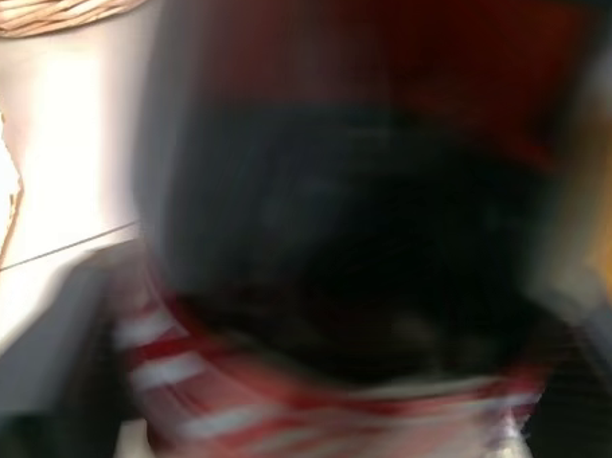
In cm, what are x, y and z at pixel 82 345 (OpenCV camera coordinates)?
(-2.7, 1.4, 6.3)

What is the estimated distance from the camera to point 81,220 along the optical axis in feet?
0.623

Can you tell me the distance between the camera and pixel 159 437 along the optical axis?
0.061m

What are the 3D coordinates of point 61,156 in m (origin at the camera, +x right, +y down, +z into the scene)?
(-0.103, -0.031, 0.213)

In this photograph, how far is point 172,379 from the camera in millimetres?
59

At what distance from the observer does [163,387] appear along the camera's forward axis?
0.060 metres

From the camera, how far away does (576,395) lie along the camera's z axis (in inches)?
2.78

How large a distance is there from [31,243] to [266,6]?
170mm

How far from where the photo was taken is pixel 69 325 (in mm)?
64

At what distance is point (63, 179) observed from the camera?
204 millimetres

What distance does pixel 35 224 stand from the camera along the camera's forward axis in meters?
0.187

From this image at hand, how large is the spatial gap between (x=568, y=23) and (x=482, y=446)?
5.0 cm

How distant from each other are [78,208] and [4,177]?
3.1 centimetres

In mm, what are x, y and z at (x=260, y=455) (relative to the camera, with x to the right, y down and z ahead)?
(-5, 24, 56)

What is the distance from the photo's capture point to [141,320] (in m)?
0.061
